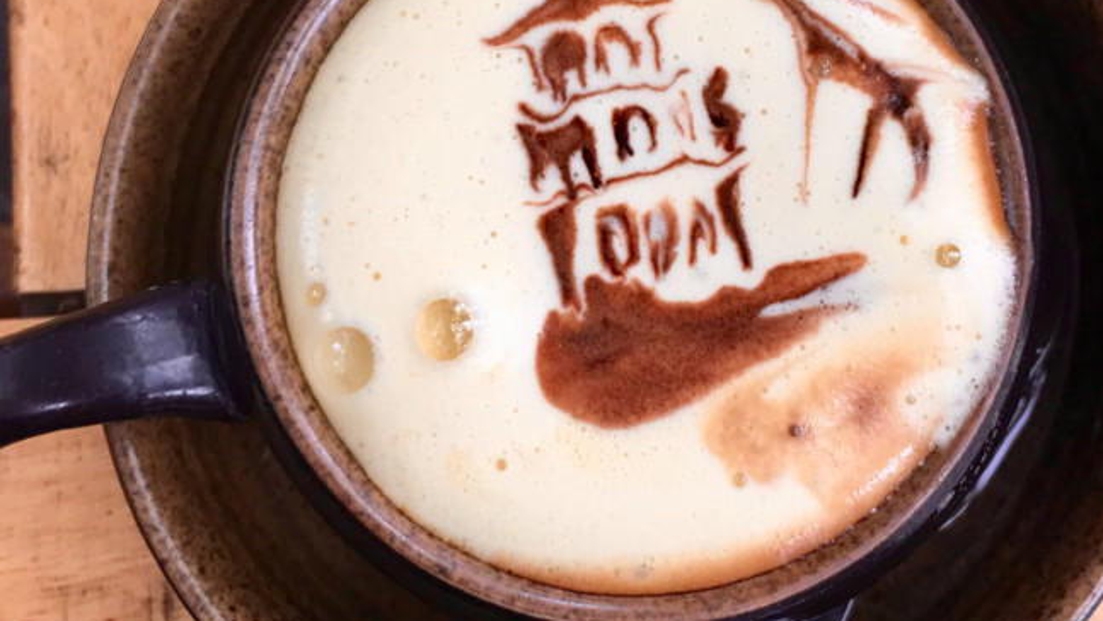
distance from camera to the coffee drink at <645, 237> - 183mm
